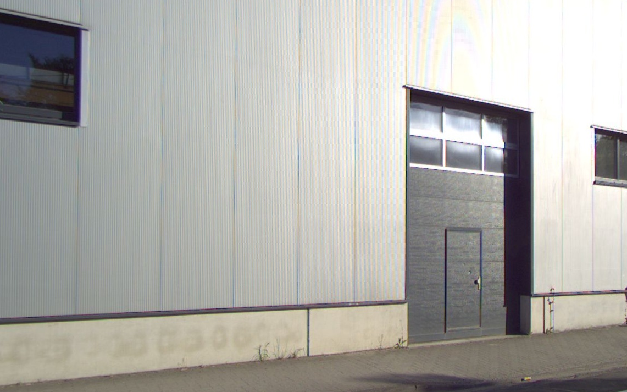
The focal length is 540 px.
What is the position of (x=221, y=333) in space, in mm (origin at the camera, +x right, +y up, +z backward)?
(-1271, -1839, -7499)

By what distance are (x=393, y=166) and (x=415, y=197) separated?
2.88ft

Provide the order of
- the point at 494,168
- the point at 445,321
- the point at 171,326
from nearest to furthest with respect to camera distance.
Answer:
the point at 171,326
the point at 445,321
the point at 494,168

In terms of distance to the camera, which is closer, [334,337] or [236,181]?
[236,181]

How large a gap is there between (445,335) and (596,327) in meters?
3.37

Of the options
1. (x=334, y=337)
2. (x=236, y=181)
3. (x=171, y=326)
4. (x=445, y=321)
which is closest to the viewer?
(x=171, y=326)

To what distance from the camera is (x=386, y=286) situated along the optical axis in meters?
8.84

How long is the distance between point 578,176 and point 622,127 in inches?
80.1

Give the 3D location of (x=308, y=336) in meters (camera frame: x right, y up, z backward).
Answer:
(-0.07, -2.06, -8.12)

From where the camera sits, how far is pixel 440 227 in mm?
9839

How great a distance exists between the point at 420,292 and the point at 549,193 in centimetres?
363

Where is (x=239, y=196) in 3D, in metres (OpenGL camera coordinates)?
(-1.03, -0.01, -7.78)

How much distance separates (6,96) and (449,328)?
56.8ft

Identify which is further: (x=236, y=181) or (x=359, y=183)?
(x=359, y=183)

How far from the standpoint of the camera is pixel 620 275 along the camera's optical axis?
1172 centimetres

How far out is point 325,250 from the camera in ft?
27.4

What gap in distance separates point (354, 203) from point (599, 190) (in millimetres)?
6277

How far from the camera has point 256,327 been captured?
7.72 m

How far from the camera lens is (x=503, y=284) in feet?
34.2

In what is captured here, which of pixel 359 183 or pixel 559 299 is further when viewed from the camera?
pixel 559 299

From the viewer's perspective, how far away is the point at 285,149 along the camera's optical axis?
8.22 m

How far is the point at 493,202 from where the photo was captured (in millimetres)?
10508

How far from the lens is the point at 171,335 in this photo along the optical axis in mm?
7179
